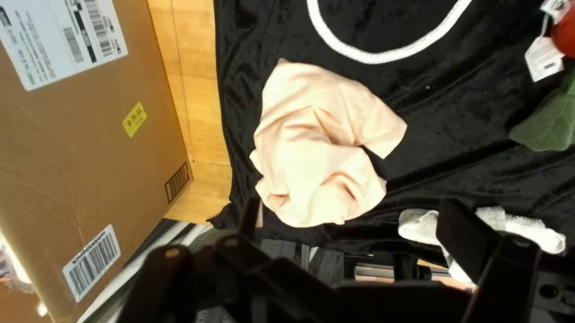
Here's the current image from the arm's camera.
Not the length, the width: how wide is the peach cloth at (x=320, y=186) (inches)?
That'd be about 7.1 in.
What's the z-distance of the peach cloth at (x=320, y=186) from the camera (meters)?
Somewhere near 0.467 m.
